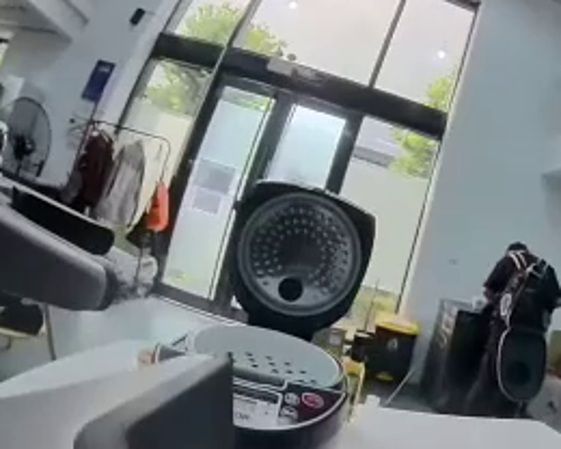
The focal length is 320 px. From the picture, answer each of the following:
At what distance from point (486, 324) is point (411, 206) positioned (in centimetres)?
151.8

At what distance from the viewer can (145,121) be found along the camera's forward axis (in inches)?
150.59

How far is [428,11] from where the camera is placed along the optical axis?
3.19 meters

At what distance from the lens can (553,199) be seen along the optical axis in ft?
8.25

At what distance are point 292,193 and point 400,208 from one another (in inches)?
109.79

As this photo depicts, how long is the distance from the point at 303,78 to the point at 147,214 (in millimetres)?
2013

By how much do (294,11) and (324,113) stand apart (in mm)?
1349

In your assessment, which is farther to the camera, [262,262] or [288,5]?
[288,5]

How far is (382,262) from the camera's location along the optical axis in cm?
316.6

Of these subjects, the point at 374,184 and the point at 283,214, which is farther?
the point at 374,184

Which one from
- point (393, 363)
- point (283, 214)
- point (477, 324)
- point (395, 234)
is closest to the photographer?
point (283, 214)

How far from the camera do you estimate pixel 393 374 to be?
8.267ft

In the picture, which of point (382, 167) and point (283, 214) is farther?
point (382, 167)

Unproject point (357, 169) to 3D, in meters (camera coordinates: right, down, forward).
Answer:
(0.753, -0.566, 3.300)

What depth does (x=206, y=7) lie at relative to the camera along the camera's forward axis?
12.430ft

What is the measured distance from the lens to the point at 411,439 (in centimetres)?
60.1

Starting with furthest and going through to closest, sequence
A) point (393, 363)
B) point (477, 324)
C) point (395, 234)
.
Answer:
point (395, 234)
point (393, 363)
point (477, 324)

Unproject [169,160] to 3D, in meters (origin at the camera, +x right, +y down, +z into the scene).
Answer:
(-1.199, -0.650, 3.707)

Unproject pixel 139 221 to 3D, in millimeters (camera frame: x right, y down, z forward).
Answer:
(-1298, -22, 3211)

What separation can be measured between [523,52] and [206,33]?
3.69 m

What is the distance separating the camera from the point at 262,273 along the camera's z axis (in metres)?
0.66

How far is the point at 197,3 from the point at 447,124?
3363 millimetres

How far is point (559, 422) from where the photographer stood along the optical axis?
169.4 centimetres
